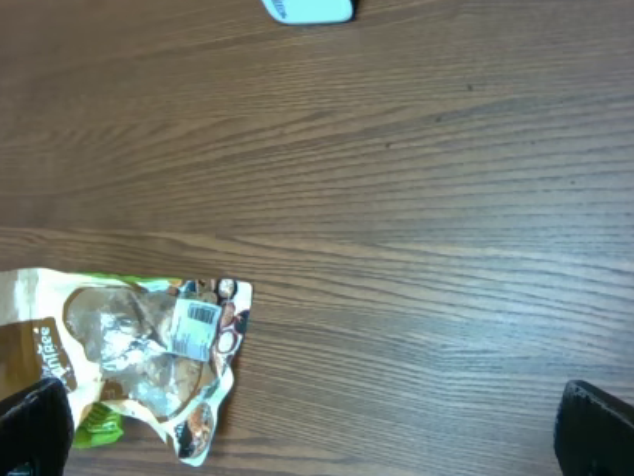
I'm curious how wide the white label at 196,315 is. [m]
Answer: 0.035 meters, roughly.
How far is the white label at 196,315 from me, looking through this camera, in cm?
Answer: The white label at 196,315 sits about 44.7 centimeters away.
